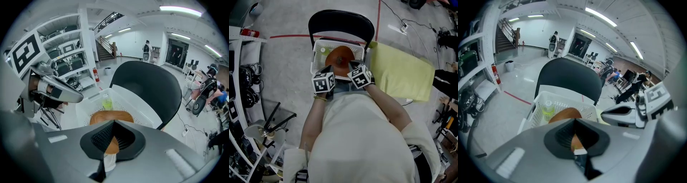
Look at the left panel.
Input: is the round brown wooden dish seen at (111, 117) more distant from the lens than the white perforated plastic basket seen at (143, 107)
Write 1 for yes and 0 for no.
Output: 1
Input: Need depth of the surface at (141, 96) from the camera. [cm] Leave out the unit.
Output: 27.5
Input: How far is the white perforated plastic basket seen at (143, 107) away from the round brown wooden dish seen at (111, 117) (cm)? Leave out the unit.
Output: 20.4
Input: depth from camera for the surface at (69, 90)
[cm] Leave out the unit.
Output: 10.0
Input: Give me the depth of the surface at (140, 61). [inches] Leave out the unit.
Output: 9.9
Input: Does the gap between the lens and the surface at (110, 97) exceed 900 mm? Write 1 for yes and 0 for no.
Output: 0
